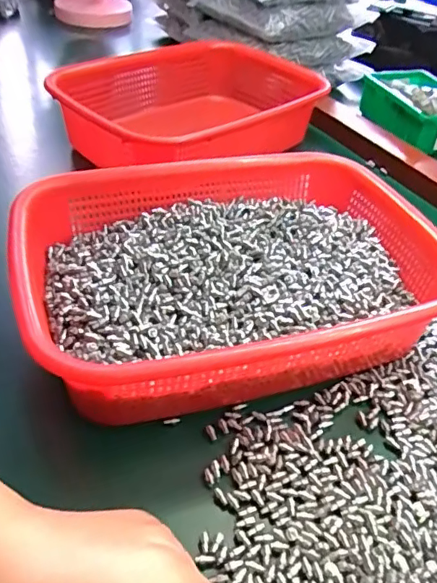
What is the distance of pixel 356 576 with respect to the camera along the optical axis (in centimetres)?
26.3

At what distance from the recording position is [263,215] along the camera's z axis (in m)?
0.440

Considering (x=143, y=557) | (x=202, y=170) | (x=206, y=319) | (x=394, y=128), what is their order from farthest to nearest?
(x=394, y=128), (x=202, y=170), (x=206, y=319), (x=143, y=557)

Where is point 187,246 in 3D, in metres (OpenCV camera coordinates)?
(-0.023, -0.033, 0.392)

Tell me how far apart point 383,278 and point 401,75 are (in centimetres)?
44.6

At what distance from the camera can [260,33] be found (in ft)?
2.234

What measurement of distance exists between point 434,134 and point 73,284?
0.484m

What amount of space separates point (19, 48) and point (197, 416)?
0.797 meters

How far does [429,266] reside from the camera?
14.75 inches

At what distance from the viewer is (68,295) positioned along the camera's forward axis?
341mm

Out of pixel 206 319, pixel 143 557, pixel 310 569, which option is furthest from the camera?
pixel 206 319

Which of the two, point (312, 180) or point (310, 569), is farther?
point (312, 180)

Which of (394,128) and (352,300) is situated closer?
(352,300)

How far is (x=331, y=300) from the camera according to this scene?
14.19 inches

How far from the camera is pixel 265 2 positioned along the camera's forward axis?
65.3 centimetres

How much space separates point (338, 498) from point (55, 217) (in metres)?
0.271

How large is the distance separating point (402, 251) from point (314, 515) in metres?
0.214

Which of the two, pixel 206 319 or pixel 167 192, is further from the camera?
pixel 167 192

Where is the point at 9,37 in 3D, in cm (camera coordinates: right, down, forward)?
(-35.0, -42.5, 87.7)

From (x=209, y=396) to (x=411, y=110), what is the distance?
49.1 centimetres

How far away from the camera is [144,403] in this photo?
0.305 m

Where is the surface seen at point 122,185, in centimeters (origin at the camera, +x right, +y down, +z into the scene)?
(-7.5, -8.3, 41.4)

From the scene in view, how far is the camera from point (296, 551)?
0.273 meters
